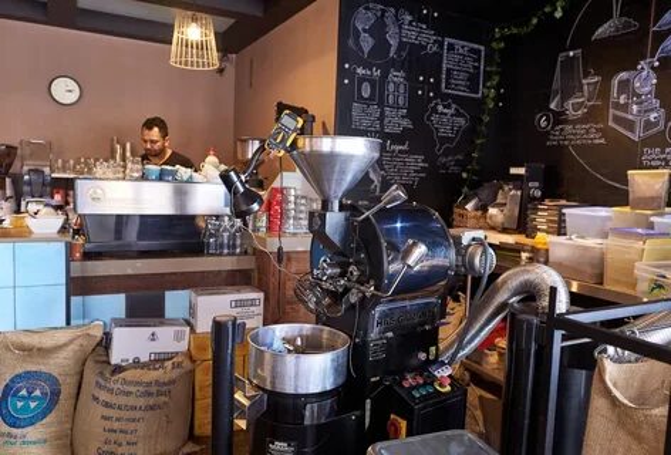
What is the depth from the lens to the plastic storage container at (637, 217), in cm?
273.2
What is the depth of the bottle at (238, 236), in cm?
315.4
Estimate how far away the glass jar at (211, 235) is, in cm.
309.4
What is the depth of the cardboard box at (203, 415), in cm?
242.6
